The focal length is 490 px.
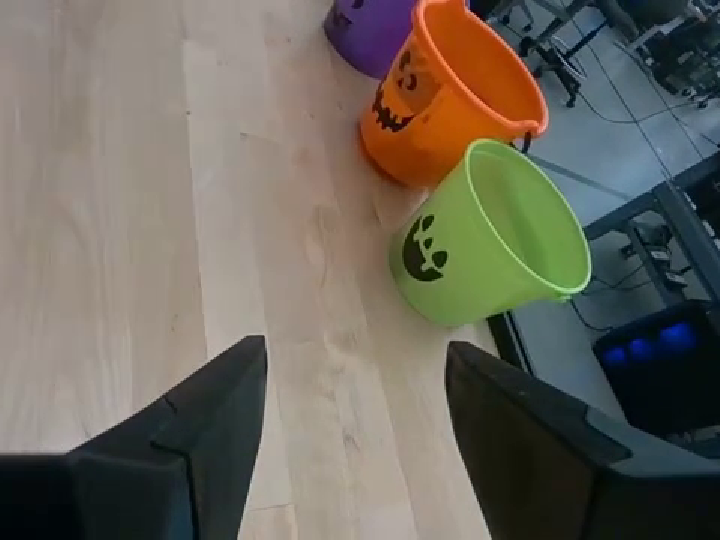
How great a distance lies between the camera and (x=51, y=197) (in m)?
0.289

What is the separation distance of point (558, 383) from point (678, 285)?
3.537 ft

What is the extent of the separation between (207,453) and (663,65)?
19.342 ft

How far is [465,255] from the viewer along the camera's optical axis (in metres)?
0.387

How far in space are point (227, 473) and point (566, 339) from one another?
7.880ft

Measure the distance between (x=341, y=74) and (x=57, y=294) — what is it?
0.418 m

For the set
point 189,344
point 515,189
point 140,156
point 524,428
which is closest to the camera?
point 524,428

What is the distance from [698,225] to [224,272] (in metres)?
2.774

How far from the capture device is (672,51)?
15.540ft

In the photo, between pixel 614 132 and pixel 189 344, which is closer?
pixel 189 344

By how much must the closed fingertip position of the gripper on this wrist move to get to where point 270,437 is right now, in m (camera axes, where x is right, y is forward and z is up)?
(-0.058, 0.196, -0.088)

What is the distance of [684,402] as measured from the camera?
83.34 inches

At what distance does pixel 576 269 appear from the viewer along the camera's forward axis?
1.403 ft

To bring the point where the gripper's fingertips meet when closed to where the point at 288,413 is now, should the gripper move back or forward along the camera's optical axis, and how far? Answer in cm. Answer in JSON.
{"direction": "forward", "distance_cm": 21.2}

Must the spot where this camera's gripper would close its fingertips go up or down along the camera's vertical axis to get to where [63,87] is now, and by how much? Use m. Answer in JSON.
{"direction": "up", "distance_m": 0.151}

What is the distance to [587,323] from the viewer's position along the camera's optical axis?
2.452 meters

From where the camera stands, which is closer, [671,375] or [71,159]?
[71,159]

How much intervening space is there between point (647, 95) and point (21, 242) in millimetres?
5712

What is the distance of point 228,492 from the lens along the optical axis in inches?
2.90

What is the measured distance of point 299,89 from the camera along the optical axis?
50.3 cm

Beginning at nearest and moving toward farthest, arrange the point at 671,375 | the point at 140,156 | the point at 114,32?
the point at 140,156
the point at 114,32
the point at 671,375

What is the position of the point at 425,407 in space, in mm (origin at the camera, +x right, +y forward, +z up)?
(52, 400, -112)

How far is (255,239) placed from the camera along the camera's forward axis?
0.375 meters

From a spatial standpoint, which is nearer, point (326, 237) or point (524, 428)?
point (524, 428)

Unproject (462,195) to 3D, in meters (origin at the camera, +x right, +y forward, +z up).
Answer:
(0.077, 0.380, 0.057)

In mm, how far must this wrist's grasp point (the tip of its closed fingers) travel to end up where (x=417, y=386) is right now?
310

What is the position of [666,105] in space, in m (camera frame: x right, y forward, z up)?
(2.976, 4.995, 1.604)
